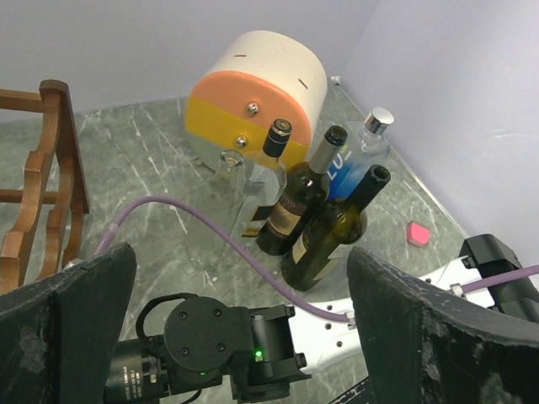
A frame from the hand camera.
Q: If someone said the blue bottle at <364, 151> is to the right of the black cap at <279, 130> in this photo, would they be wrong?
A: no
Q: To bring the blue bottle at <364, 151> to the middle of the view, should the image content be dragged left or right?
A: left
